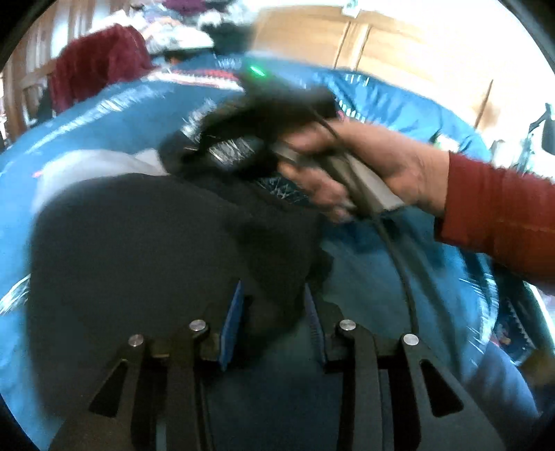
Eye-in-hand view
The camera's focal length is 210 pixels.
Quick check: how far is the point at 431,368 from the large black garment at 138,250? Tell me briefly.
About 19.7 centimeters.
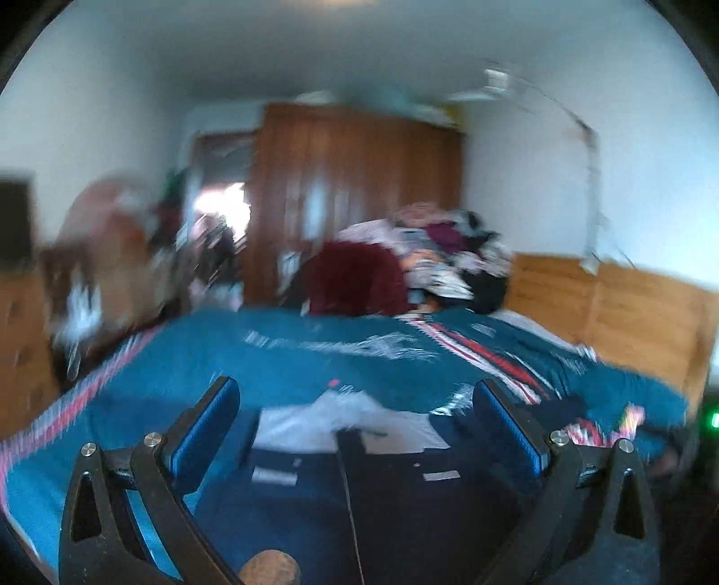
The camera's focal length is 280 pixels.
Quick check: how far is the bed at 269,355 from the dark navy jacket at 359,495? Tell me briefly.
About 67.6 centimeters.
